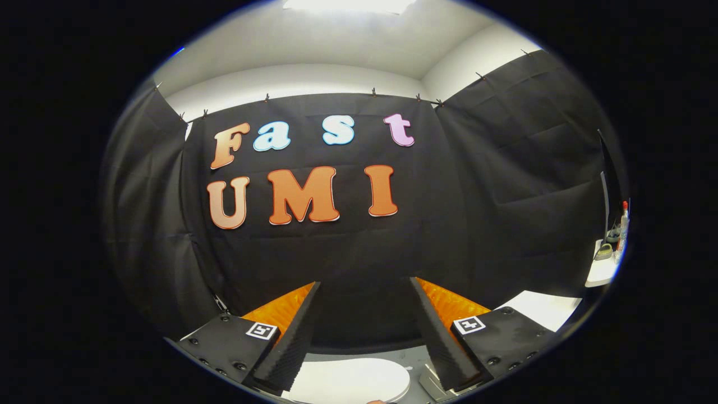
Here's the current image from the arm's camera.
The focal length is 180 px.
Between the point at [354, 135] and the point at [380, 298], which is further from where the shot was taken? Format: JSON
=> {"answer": "point at [354, 135]"}
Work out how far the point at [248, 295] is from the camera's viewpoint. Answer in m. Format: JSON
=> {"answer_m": 0.894}
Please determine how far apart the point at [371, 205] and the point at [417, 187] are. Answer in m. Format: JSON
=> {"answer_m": 0.338}
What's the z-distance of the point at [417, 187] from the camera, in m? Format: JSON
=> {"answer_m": 1.148}
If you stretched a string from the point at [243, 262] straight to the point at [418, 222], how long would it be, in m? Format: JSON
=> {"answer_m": 1.119}
